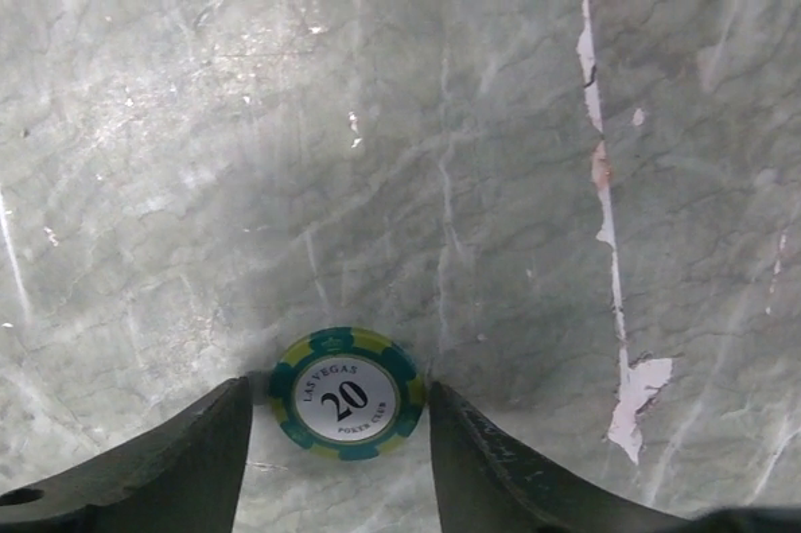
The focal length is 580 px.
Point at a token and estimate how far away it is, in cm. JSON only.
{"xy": [345, 382], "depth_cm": 14.8}
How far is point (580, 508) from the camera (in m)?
0.071
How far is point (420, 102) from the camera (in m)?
0.120
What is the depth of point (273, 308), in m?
0.143
